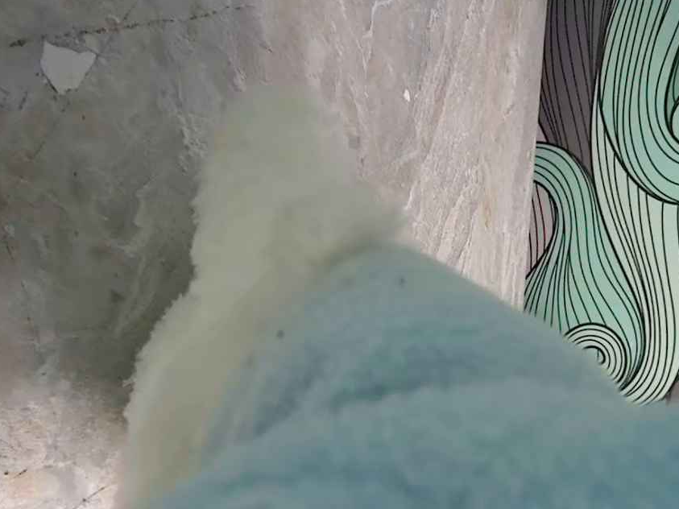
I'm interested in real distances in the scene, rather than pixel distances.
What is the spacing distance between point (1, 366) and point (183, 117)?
12.0 centimetres

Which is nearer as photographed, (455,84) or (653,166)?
(455,84)

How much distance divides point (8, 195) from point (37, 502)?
0.341 feet

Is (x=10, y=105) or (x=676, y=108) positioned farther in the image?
(x=676, y=108)

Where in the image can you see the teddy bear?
[246, 213]

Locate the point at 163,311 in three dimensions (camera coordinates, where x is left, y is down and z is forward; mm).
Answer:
(76, 26, 255)

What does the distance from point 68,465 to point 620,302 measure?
2.150 feet

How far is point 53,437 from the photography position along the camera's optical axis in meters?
0.216

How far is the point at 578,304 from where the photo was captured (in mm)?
702

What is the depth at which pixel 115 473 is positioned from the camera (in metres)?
0.234

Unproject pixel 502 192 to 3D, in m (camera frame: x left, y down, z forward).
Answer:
(-0.178, -0.060, 0.583)

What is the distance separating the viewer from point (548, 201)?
732 millimetres

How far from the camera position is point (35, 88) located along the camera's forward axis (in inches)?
8.56

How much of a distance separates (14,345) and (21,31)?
10.0 cm

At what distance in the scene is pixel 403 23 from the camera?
411 mm

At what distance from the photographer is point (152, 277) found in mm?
251

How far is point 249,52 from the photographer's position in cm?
29.6

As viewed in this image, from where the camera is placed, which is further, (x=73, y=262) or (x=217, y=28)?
(x=217, y=28)
